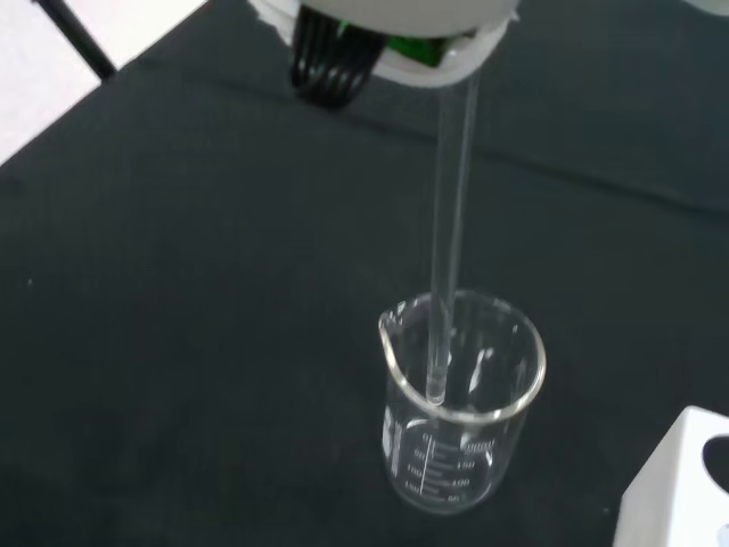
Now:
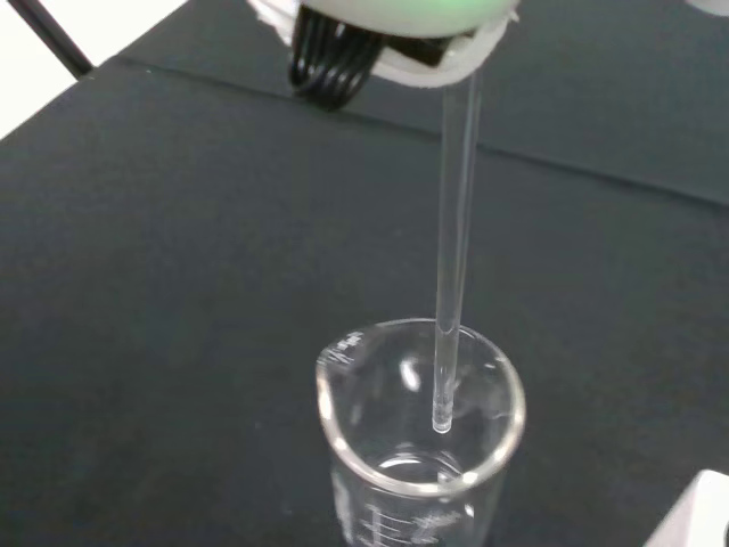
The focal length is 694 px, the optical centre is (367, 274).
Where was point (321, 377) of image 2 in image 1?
[384, 336]
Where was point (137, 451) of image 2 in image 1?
[201, 409]
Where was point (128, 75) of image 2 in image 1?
[150, 77]
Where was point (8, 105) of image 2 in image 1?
[39, 103]
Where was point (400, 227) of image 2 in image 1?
[412, 217]
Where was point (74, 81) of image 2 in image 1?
[98, 83]
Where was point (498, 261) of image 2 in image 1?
[499, 247]
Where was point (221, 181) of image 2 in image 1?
[248, 176]
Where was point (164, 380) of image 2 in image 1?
[218, 349]
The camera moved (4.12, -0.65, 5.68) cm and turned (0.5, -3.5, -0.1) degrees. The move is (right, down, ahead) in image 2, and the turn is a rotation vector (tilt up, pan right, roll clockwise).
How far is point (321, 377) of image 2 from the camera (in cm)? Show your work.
In image 1: (384, 336)
Lens distortion: small
Corrected for the turn = (384, 336) rotated by (-0.5, 3.5, 0.1) degrees = (426, 342)
Parallax in x = 426 − 321 = 105 px
Pixels from centre = 426 − 367 = 59 px
Depth = (focal length × move right − pixels from centre × move ahead) ÷ parallax = (694 × 4.12 − 59 × 5.68) ÷ 105 = (2859.28 − 335.12) ÷ 105 = 2524.16 ÷ 105 = 24.0 cm
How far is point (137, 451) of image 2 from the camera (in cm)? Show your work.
In image 1: (201, 409)
Lens distortion: small
Corrected for the turn = (201, 409) rotated by (-0.5, 3.5, 0.1) degrees = (245, 413)
Parallax in x = 245 − 137 = 108 px
Pixels from centre = 245 − 367 = -122 px
Depth = (focal length × move right − pixels from centre × move ahead) ÷ parallax = (694 × 4.12 − (-122) × 5.68) ÷ 108 = (2859.28 − (-692.96)) ÷ 108 = 3552.24 ÷ 108 = 32.9 cm
